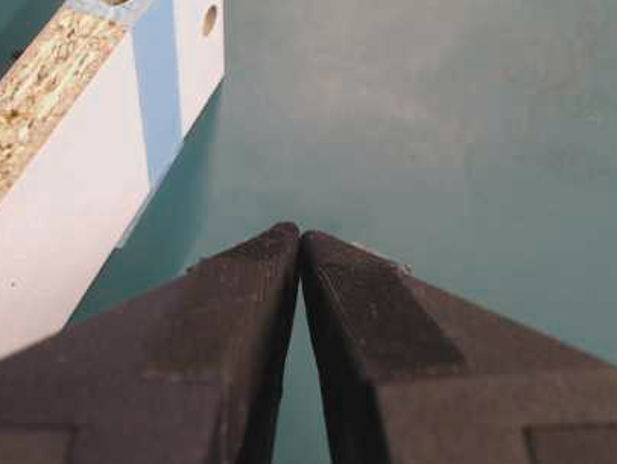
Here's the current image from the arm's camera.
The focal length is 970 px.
**For this photo, is point (x=602, y=419) or point (x=414, y=201) closer to the camera?**
Point (x=602, y=419)

**For this photo, is point (x=584, y=2) or point (x=136, y=157) closer to the camera?**
Point (x=136, y=157)

**For this photo, is point (x=496, y=95) or point (x=126, y=343) closer to the camera?**
Point (x=126, y=343)

**Find the depth of point (x=480, y=148). In inches, please.**
9.5 inches

